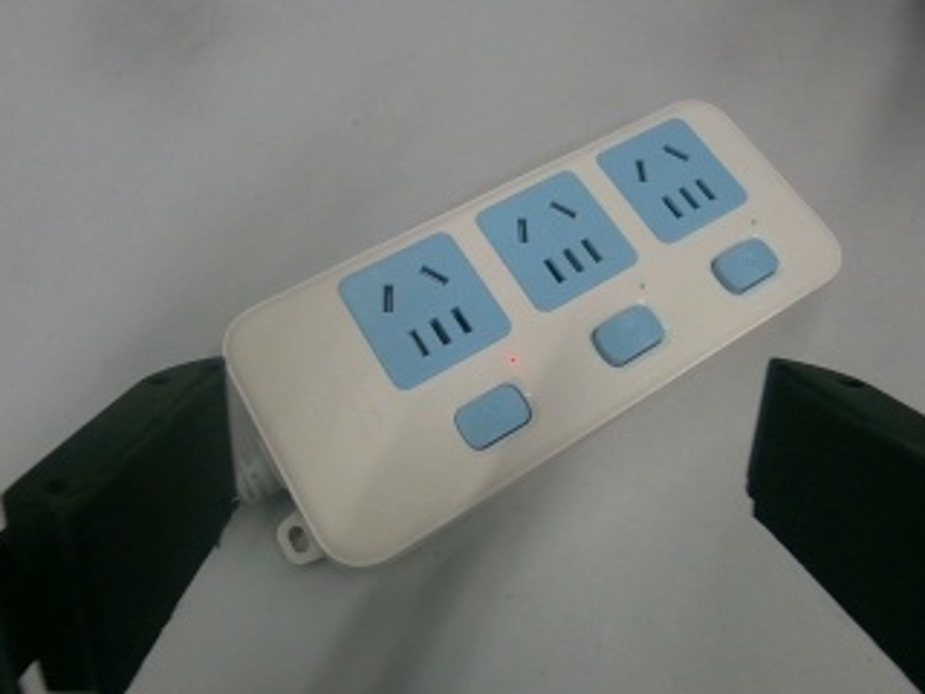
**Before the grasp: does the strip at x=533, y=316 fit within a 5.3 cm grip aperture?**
no

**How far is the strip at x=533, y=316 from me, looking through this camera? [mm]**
164 mm.

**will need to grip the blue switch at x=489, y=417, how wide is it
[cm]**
Just about 1.1 cm.

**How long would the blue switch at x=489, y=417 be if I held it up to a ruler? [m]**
Roughly 0.019 m.

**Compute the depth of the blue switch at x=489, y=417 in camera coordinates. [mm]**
I'd estimate 154 mm.

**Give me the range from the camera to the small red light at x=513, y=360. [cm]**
Somewhere near 15.9 cm.

